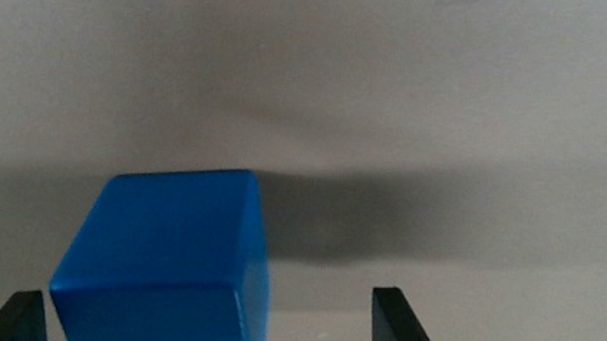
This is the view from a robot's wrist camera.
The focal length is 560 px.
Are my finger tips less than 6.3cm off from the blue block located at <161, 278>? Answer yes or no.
yes
